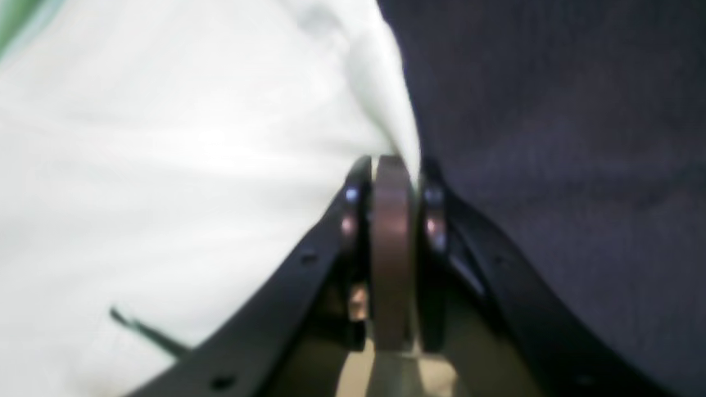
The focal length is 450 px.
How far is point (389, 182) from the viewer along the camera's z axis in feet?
0.331

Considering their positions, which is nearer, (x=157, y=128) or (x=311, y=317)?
(x=311, y=317)

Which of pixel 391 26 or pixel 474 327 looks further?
pixel 391 26

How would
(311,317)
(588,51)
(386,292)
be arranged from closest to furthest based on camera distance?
(311,317) → (386,292) → (588,51)

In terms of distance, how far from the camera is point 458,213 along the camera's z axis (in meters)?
0.095

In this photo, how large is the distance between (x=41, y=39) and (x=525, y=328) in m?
0.193

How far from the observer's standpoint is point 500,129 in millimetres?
145

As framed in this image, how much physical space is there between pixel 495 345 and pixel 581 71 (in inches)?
4.37

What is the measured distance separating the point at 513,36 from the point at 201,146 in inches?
4.32

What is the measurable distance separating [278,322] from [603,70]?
131 mm

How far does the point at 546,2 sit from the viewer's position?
14.7 centimetres

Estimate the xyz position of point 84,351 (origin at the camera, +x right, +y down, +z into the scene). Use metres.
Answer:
(-0.089, 0.051, 0.157)

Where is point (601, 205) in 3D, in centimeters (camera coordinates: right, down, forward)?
(7.9, 0.2, 13.5)

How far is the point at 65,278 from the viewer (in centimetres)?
16.3

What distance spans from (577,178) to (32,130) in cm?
18.7

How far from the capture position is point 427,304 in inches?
3.78

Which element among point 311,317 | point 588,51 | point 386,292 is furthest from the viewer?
point 588,51

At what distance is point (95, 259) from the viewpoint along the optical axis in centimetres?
16.0

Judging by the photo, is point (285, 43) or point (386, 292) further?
point (285, 43)

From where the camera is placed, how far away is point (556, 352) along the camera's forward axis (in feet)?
0.192

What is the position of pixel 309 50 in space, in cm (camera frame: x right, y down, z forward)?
(-1.3, -4.8, 15.1)

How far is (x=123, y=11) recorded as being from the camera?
17.1 cm

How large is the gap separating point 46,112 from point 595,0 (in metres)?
0.191
